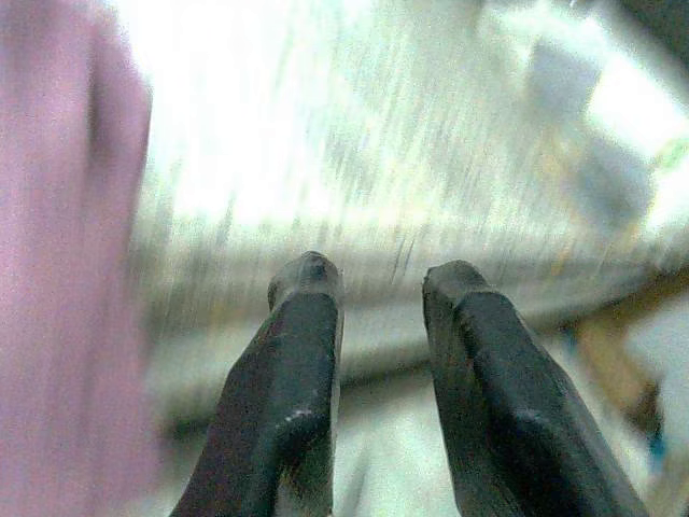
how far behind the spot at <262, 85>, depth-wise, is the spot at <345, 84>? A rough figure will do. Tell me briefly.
The spot at <345, 84> is 9 cm farther back.
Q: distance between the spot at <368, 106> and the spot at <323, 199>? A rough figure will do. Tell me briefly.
I'd say 16 cm.
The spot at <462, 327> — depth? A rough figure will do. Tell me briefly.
About 7 cm from the camera.
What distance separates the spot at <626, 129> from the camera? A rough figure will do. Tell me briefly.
About 79 cm from the camera.
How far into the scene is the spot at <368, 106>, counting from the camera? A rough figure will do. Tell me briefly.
Roughly 41 cm from the viewpoint.
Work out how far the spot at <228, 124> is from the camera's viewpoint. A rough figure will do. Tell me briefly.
About 27 cm from the camera.
